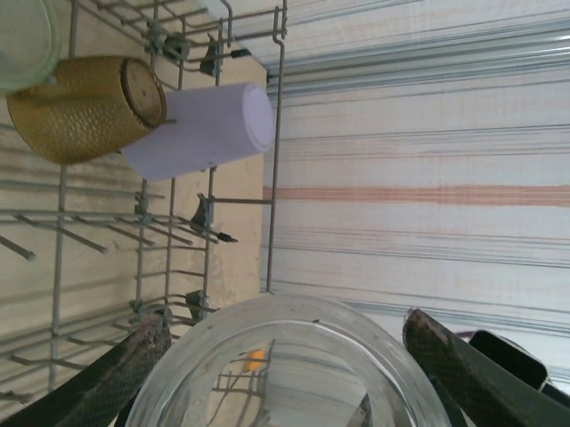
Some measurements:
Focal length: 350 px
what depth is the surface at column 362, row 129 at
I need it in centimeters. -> 70.2
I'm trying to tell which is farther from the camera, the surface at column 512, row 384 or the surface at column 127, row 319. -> surface at column 127, row 319
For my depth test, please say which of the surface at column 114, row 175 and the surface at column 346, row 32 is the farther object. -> surface at column 346, row 32
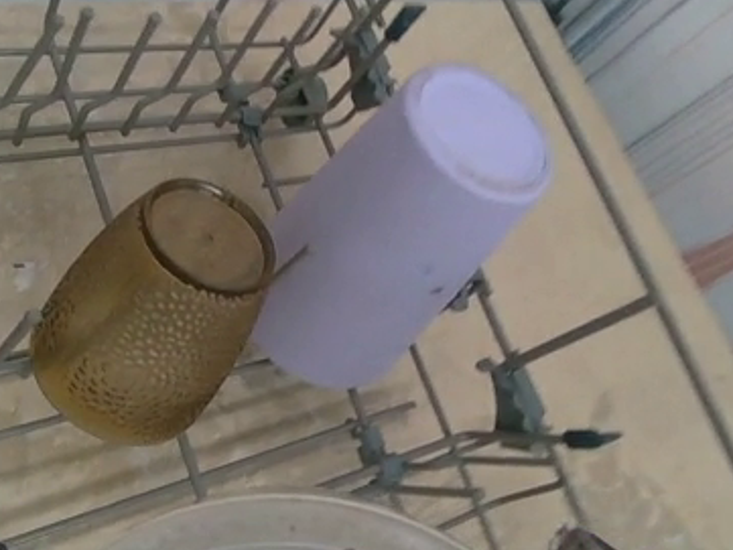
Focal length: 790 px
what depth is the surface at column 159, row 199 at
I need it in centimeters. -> 25.3
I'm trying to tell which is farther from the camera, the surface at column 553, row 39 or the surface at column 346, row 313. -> surface at column 553, row 39
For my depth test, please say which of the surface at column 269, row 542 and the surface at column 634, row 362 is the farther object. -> surface at column 634, row 362
